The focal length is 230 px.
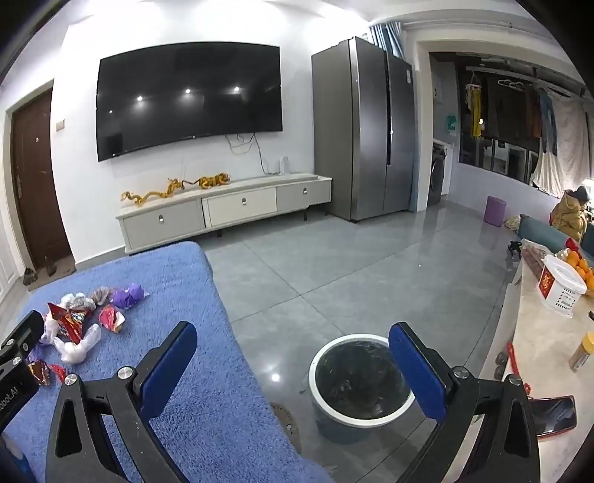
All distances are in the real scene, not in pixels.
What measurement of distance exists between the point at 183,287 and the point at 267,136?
1851mm

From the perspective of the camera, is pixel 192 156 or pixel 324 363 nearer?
pixel 324 363

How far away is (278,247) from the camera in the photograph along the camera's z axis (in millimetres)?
1612

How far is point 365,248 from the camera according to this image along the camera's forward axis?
1.570 m

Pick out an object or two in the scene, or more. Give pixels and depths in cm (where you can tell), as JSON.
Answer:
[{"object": "grey tiled floor", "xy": [334, 268], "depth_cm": 135.1}, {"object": "white-rimmed trash bin", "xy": [360, 382], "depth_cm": 56.2}, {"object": "counter", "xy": [546, 353]}]

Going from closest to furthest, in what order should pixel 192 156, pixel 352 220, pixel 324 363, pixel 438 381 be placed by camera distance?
pixel 438 381, pixel 324 363, pixel 192 156, pixel 352 220

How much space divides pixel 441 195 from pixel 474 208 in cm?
60.6

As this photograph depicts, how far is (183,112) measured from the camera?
4.323 feet

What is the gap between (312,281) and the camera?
1230 mm

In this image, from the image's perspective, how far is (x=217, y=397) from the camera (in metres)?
0.203

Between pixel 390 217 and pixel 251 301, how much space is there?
1.769 meters

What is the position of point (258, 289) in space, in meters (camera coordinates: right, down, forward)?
(-0.179, 0.162, 1.171)

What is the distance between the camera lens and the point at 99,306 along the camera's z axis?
31.1 centimetres

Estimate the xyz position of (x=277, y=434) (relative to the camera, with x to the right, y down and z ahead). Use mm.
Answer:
(-15, 166, 169)

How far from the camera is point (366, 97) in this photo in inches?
58.29

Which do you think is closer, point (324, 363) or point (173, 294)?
point (173, 294)

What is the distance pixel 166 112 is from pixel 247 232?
121.3 cm

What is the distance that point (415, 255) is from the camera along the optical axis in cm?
146.6
